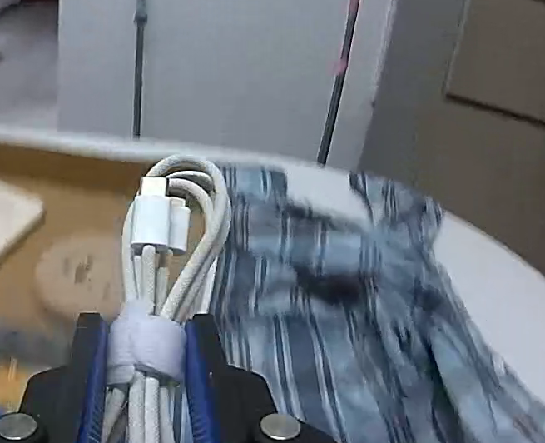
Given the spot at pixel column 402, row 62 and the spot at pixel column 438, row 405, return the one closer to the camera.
the spot at pixel column 438, row 405
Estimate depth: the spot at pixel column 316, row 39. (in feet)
4.5 feet
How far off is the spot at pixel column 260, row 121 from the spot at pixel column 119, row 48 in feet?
1.5 feet
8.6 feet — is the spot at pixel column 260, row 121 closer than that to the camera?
yes
